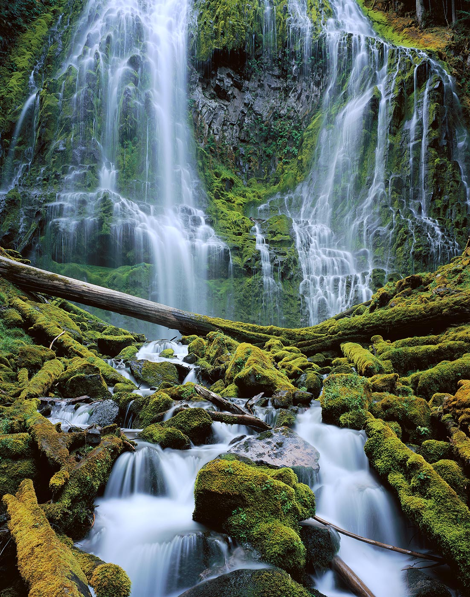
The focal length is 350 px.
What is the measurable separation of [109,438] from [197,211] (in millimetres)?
19677

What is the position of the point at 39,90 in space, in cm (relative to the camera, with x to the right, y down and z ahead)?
(-1248, -1327, 2230)

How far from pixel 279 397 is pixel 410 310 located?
3853 millimetres

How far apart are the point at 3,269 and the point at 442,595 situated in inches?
395

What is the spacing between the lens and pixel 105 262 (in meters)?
17.8

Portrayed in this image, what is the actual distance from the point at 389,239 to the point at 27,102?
23325 mm

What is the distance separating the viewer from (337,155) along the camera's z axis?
23.2 meters

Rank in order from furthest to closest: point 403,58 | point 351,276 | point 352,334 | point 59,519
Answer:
point 403,58
point 351,276
point 352,334
point 59,519

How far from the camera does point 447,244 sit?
17.6 meters

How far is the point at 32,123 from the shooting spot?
21.3 meters

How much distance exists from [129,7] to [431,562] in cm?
3503

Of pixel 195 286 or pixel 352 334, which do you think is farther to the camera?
pixel 195 286

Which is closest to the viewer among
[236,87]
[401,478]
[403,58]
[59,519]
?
[59,519]

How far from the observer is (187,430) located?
14.7 feet

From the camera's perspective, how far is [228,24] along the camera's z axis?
26.6 meters

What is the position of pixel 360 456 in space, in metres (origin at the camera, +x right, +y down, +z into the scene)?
(1.48, 1.87, 4.14)

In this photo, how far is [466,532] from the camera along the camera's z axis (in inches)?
104

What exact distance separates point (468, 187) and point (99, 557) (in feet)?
75.5

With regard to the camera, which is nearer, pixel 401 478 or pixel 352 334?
pixel 401 478

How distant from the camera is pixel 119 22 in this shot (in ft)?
82.7

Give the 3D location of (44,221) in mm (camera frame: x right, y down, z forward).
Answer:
(-9444, -3847, 17359)

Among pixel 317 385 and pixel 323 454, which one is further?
pixel 317 385

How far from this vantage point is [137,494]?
3.79 m
